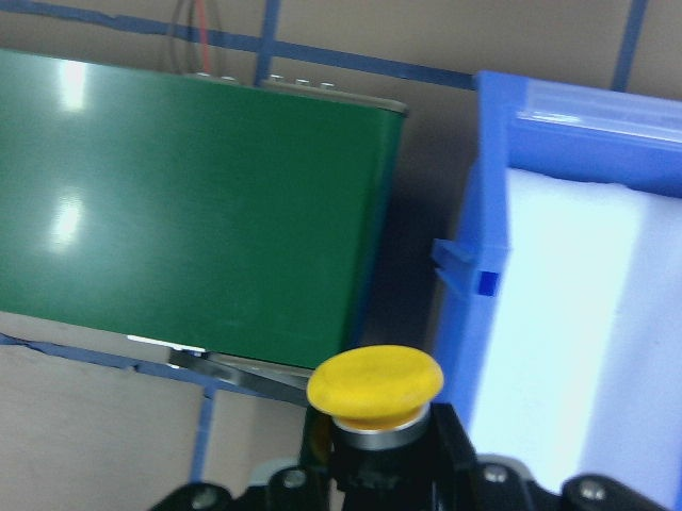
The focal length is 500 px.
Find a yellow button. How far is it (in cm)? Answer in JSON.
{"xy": [375, 388], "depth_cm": 14.4}
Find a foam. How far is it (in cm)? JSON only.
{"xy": [581, 378], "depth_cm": 31.8}
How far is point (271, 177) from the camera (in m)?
0.28
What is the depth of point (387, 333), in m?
0.35
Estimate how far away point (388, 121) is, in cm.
27.1
